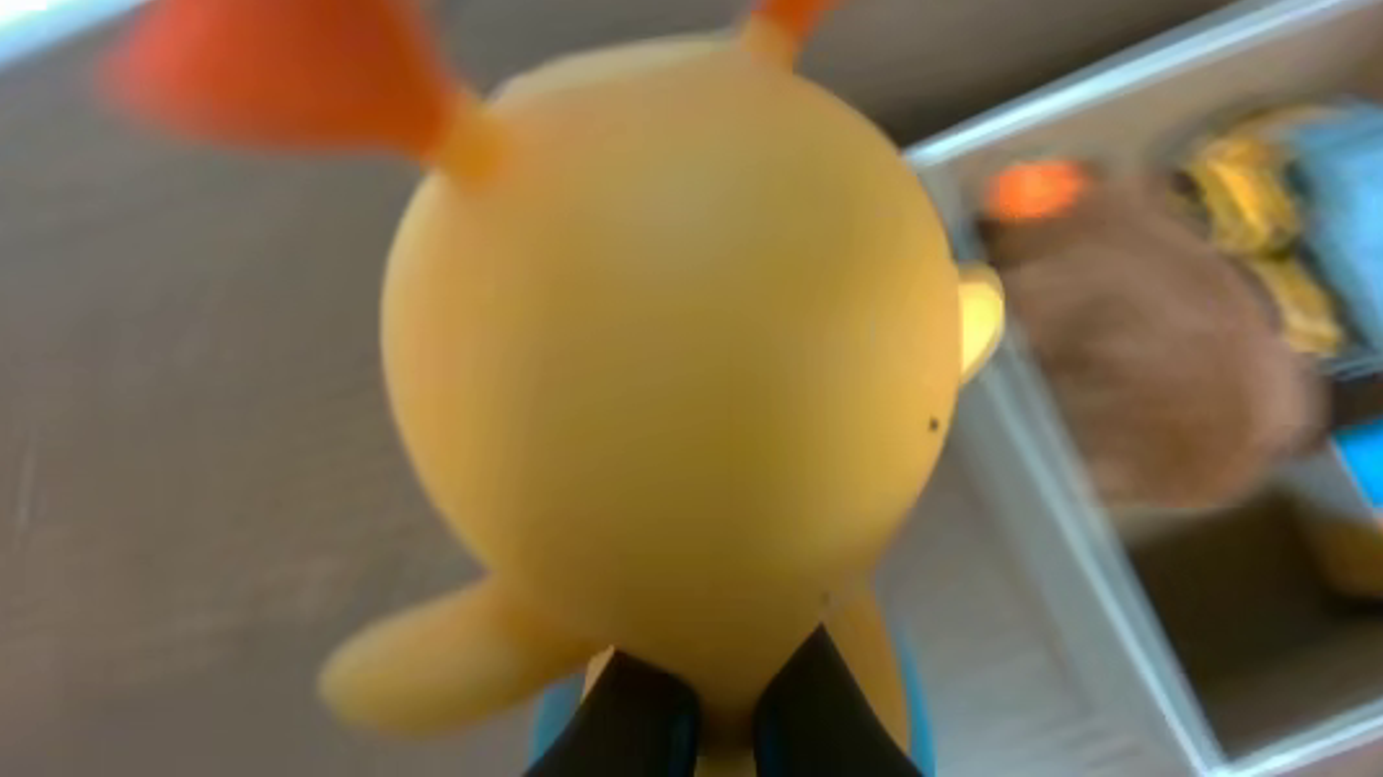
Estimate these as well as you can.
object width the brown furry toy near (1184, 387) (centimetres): 6.8
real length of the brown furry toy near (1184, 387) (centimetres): 11.9
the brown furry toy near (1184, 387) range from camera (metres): 0.245
